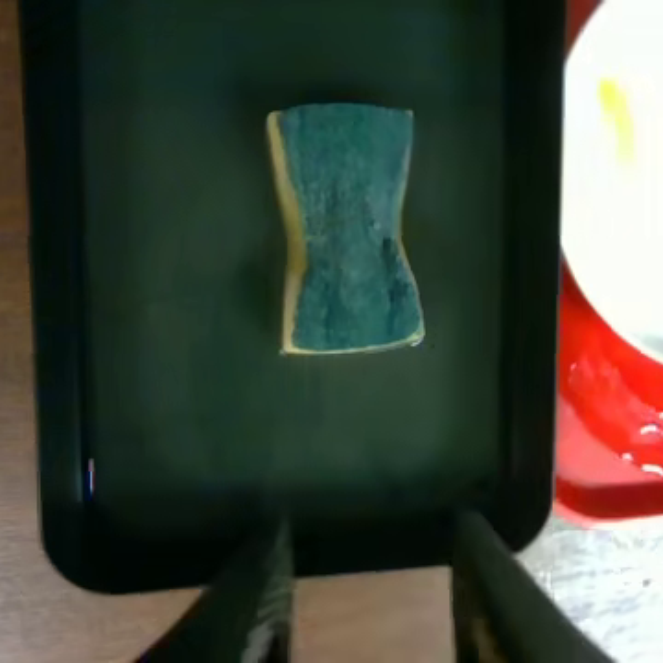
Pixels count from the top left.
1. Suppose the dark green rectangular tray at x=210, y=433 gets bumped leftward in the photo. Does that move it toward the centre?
No.
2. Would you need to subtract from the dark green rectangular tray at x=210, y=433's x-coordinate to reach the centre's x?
No.
